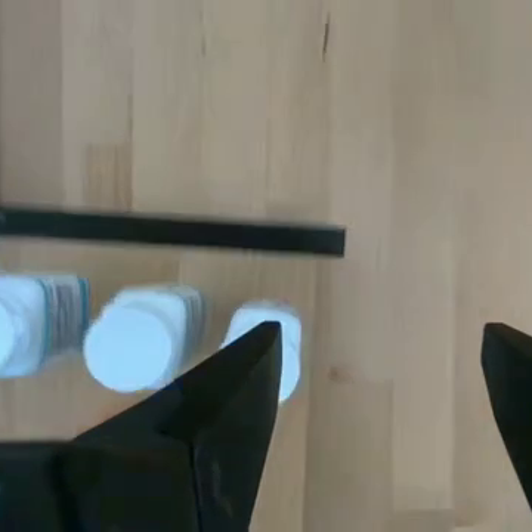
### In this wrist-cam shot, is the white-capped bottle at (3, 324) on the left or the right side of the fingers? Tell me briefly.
Left, I think.

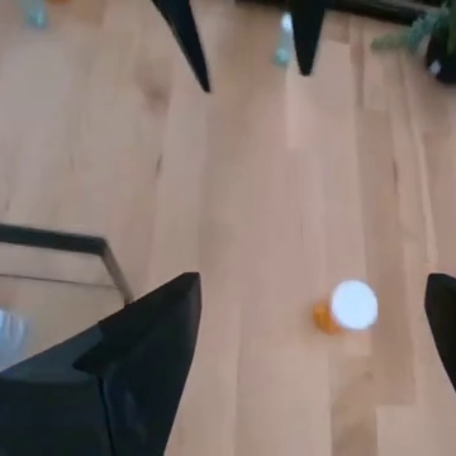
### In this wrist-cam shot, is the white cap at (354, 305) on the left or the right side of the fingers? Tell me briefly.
Right, I think.

